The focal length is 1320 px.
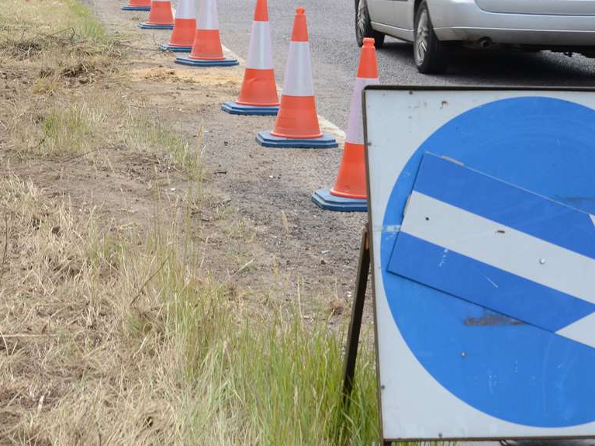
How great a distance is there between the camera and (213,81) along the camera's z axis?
1086 cm

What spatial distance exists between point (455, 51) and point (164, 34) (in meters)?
3.25

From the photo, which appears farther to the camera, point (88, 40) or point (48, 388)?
point (88, 40)

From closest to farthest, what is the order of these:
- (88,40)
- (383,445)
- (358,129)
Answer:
(383,445) → (358,129) → (88,40)

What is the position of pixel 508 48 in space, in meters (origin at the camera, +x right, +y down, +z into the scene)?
(1.84, -1.53, 11.61)

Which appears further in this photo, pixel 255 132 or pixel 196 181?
pixel 255 132

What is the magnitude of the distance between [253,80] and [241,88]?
0.44m

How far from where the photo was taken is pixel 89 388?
3948mm

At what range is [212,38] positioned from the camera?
1177cm

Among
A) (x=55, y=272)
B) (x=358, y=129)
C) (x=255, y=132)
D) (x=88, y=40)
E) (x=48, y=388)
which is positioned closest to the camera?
(x=48, y=388)

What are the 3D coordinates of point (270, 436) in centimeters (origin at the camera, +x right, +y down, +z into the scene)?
(-7, 54, 339)

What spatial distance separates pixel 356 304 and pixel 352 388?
0.23 metres

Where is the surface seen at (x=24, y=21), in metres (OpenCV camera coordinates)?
(-2.81, -2.08, 13.34)

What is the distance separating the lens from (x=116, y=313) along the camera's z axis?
453 centimetres

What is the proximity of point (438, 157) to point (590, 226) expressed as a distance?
42cm

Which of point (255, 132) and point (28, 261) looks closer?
point (28, 261)

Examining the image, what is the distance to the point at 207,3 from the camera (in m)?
11.6

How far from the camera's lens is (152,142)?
782 centimetres

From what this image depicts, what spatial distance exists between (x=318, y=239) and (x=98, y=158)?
1.67 meters

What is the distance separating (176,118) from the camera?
908 cm

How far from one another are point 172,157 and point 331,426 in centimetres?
417

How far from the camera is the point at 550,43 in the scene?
1073cm

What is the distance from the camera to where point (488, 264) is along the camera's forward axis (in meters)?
3.33
